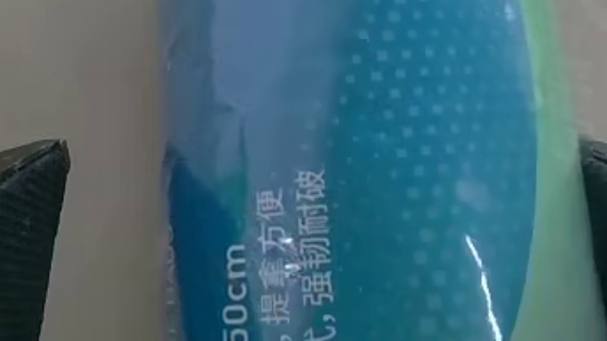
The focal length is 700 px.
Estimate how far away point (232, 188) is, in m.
0.076
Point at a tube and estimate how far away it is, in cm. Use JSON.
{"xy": [369, 152], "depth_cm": 7.3}
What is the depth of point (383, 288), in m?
0.070
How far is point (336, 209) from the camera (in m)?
0.072
